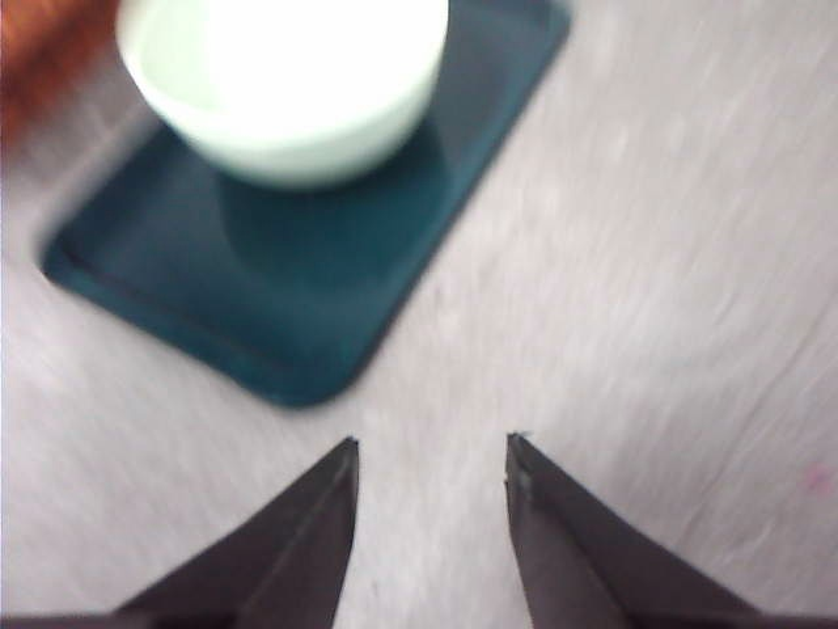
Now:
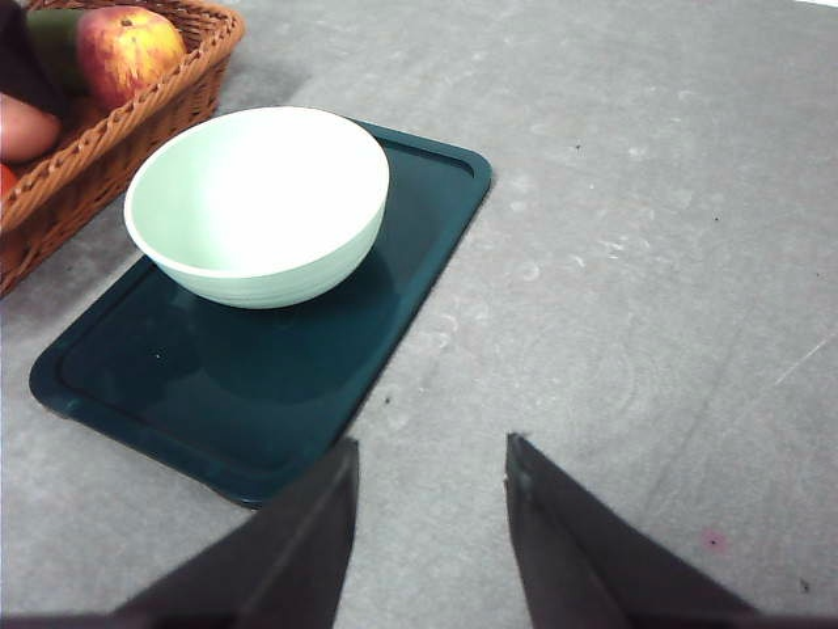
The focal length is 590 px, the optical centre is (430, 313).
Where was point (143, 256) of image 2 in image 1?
[148, 105]
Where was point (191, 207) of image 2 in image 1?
[205, 46]
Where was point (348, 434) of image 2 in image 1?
[391, 332]
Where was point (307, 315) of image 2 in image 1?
[344, 187]
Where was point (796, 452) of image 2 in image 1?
out of view
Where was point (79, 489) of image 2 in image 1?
[92, 376]
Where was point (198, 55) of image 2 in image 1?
out of view
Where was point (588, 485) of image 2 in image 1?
[671, 404]
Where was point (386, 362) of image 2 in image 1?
[437, 248]
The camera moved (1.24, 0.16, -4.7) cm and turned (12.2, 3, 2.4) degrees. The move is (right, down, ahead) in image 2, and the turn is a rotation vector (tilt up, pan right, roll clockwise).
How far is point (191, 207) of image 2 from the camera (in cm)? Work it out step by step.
Same point in image 1: (205, 46)
Lens distortion: small
With the camera's turn undone = (205, 46) rotated by (-12.2, -3, -2.4) degrees = (177, 192)
Disparity in y = 192 − 207 = -15 px
Pixels from centre = 192 − 313 = -121 px
Depth = (focal length × move down − pixels from centre × move ahead) ÷ disparity = (590 × 0.16 − (-121) × (-4.7)) ÷ (-15) = (94.4 − 568.7) ÷ (-15) = -474.3 ÷ (-15) = 31.6 cm
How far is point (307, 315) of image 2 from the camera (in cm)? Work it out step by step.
Same point in image 1: (344, 187)
Lens distortion: small
With the camera's turn undone = (344, 187) rotated by (-12.2, -3, -2.4) degrees = (312, 318)
Disparity in x = 312 − 307 = 5 px, too small to triangulate
Depth ≈ 32.8 cm
